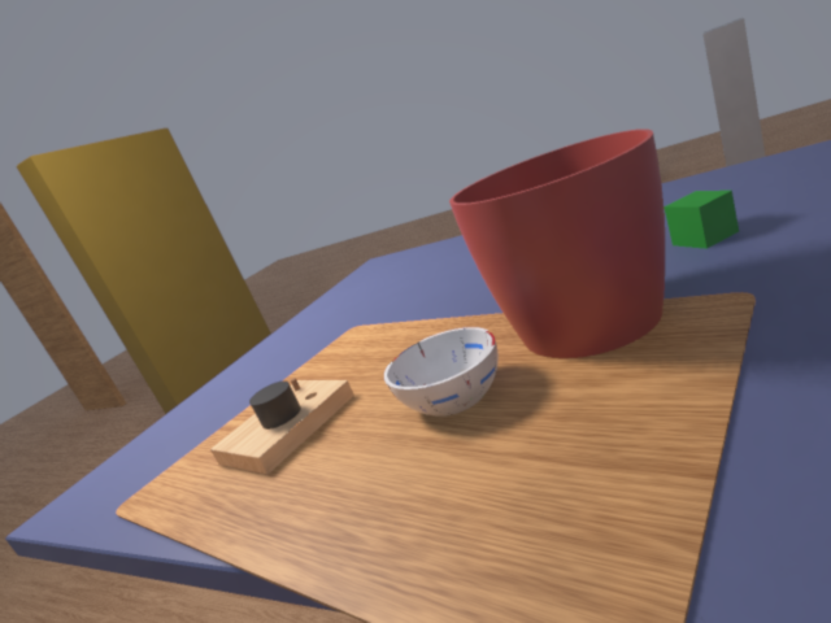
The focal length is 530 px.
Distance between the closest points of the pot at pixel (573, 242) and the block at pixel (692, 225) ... 10 cm
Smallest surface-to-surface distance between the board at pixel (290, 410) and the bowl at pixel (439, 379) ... 8 cm
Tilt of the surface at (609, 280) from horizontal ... 80 deg
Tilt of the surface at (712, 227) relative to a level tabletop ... 90 deg
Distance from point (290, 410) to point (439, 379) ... 14 cm
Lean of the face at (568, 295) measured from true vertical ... 10 deg
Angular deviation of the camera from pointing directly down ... 72 deg
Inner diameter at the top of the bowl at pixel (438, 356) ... 9 cm
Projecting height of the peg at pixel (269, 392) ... 3 cm
